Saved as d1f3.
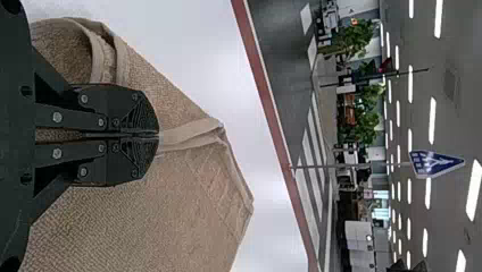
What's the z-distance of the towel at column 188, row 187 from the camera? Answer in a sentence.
The towel at column 188, row 187 has a depth from the camera of 1 ft.
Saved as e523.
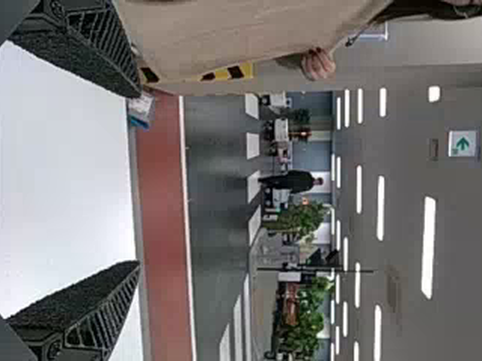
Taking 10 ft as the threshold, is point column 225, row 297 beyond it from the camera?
Yes
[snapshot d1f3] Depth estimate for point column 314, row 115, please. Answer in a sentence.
The depth of point column 314, row 115 is 20 ft.
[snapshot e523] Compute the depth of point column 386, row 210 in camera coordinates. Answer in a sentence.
Measured from the camera, point column 386, row 210 is 19 ft away.
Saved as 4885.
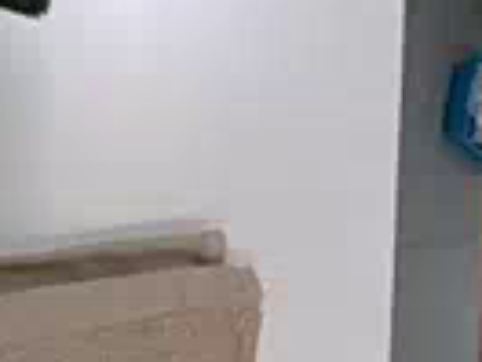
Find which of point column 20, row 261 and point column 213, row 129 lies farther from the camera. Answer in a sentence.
From the camera's viewpoint, the farther of point column 20, row 261 and point column 213, row 129 is point column 213, row 129.
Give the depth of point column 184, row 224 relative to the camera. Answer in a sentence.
The estimated depth of point column 184, row 224 from the camera is 1 ft.
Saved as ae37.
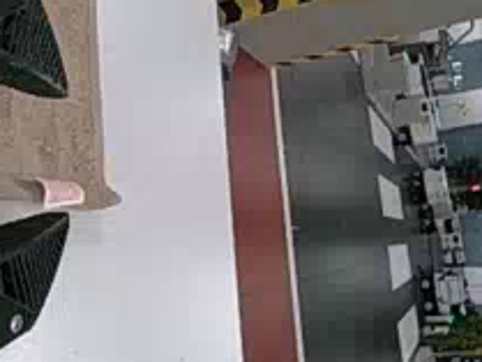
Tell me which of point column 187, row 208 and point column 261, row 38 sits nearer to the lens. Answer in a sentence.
Comparing how far point column 187, row 208 and point column 261, row 38 are from the camera, the nearer is point column 187, row 208.
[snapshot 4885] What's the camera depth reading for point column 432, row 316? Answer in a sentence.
The estimated depth of point column 432, row 316 from the camera is 6 ft.
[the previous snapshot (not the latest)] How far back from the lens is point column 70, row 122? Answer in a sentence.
Relative to the camera, point column 70, row 122 sits at a depth of 1 ft.
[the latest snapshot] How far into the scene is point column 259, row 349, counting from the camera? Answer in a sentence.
The depth of point column 259, row 349 is 9 ft.
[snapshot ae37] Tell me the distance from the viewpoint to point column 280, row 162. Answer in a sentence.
Measured from the camera, point column 280, row 162 is 11 ft away.
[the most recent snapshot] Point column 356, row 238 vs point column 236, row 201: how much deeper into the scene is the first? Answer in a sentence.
Depth-wise, point column 356, row 238 exceeds point column 236, row 201 by 8 ft.
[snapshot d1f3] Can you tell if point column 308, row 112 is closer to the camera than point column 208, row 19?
No
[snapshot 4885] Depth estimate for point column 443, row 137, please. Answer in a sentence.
The camera sees point column 443, row 137 at a depth of 6 ft.
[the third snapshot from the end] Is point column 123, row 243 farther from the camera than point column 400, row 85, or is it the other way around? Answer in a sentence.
Of point column 123, row 243 and point column 400, row 85, the one farther from the camera is point column 400, row 85.
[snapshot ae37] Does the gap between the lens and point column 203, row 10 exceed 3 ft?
No
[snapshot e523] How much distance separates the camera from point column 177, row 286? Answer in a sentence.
Point column 177, row 286 is at a depth of 10 ft.
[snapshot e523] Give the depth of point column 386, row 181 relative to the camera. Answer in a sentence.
Point column 386, row 181 appears at a camera distance of 19 ft.
